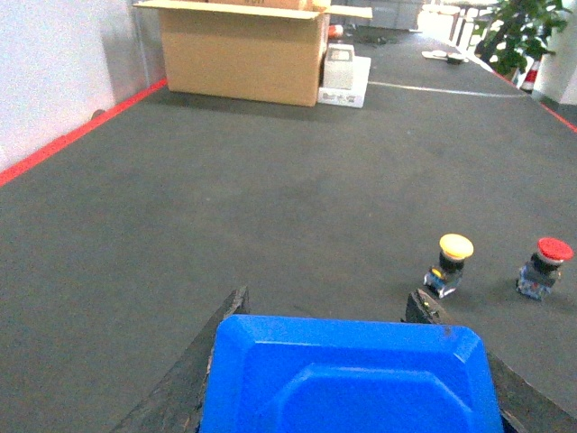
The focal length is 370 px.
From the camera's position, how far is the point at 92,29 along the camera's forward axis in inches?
35.09

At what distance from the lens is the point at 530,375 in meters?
0.39

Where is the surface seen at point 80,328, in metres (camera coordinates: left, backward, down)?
(0.245, -0.412, 0.117)

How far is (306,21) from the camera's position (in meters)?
0.95

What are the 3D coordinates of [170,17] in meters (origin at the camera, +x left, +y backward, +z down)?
(0.348, -0.999, -0.575)

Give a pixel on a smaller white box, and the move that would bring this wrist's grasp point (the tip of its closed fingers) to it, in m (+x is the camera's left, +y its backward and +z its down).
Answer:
[344,74], offset (-0.133, -0.979, -0.472)

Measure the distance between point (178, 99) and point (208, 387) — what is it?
1142 millimetres

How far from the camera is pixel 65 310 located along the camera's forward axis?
43.2 centimetres

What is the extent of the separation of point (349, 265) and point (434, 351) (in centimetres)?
45.6

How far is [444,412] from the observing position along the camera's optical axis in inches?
2.69

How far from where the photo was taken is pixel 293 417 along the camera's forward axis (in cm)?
5.7

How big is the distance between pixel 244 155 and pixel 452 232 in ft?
1.49

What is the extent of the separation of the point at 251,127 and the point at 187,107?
23.2 cm

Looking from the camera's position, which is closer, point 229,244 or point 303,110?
point 229,244

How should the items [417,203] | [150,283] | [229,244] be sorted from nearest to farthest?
[150,283] → [229,244] → [417,203]

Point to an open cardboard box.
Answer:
(244,50)

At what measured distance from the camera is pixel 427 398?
0.215 ft

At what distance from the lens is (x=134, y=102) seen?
1043 millimetres

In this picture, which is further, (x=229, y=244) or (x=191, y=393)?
(x=229, y=244)
